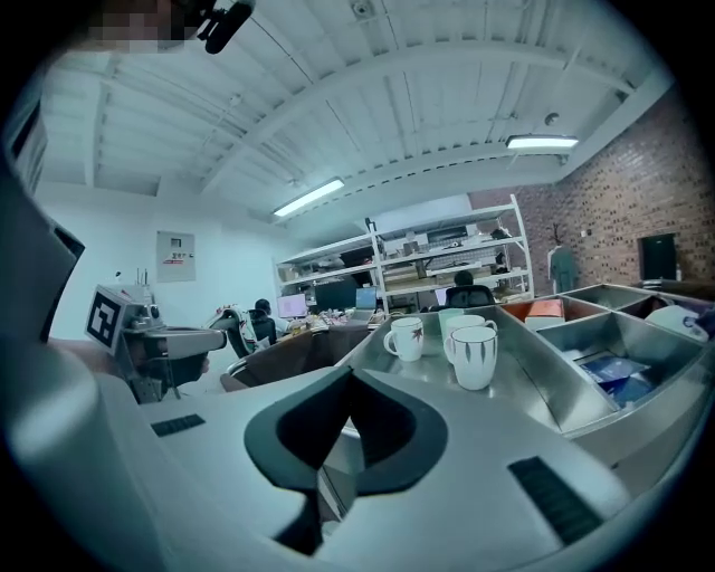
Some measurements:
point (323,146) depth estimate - 1694 millimeters
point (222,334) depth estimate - 191 millimeters
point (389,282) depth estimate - 2252 millimeters
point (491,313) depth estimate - 404 millimeters
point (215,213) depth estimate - 1891 millimeters
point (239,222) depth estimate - 2484 millimeters
